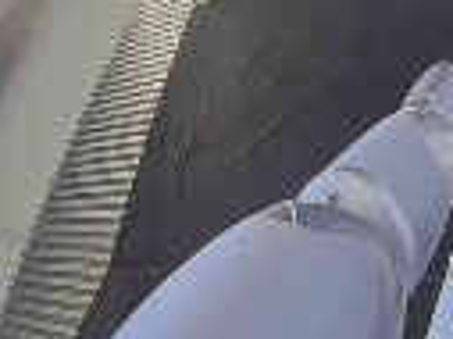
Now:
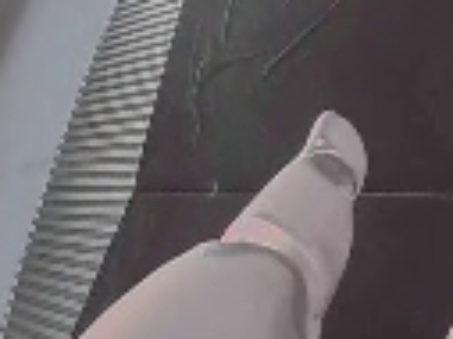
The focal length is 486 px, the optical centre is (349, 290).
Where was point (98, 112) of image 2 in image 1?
[77, 185]
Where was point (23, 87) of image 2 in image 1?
[3, 155]
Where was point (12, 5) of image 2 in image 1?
out of view
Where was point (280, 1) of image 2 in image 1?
[257, 88]
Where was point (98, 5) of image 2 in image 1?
[80, 81]
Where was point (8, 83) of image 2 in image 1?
out of view
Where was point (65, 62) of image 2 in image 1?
[46, 134]
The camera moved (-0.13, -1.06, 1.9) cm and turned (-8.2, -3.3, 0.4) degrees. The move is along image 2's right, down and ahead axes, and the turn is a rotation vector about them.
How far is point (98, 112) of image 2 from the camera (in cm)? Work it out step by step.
Same point in image 1: (77, 185)
Lens distortion: too large to triangulate
Depth by eye ≈ 127.5 cm
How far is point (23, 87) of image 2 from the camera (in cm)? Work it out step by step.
Same point in image 1: (3, 155)
Lens distortion: too large to triangulate
Depth by eye ≈ 149.1 cm
